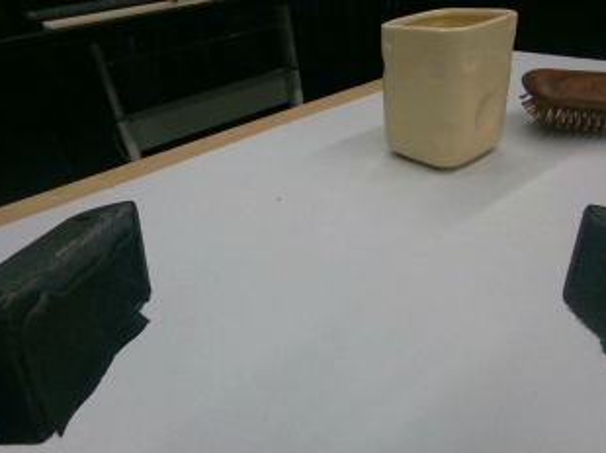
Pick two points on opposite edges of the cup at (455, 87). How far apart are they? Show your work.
Actual size ≈ 9.8 cm
Edges: (384, 87), (507, 87)
Size in the image = 507 - 384 = 123 px
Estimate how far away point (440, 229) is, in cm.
28.8
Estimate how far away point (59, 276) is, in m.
0.067
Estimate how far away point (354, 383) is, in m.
0.194
